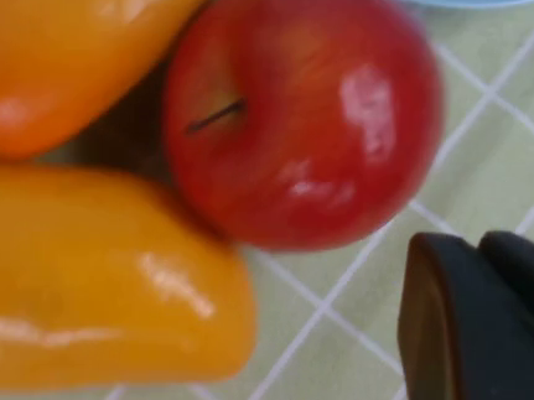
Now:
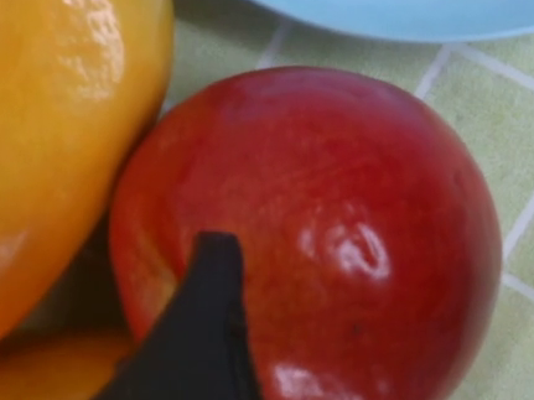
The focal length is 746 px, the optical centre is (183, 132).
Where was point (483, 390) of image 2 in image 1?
[387, 297]
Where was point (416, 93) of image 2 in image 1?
hidden
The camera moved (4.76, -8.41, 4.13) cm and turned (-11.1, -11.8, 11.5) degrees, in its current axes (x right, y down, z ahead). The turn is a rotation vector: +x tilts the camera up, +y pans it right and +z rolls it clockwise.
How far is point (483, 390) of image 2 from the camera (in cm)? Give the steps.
In image 1: (387, 297)
Lens distortion: small
Corrected for the turn = (387, 297) rotated by (11.1, 11.8, -11.5) degrees = (575, 95)
Disparity in y = 95 − 390 = -295 px
Pixels from centre = 95 − 132 = -37 px
Depth = (focal length × move down − pixels from centre × move ahead) / disparity = (746 × (-8.41) − (-37) × 4.13) / (-295) = (-6273.86 − (-152.81)) / (-295) = -6121.05 / (-295) = 20.7 cm
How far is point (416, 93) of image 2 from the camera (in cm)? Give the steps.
In image 1: hidden, so can't triangulate
Estimated depth ≈ 19.9 cm
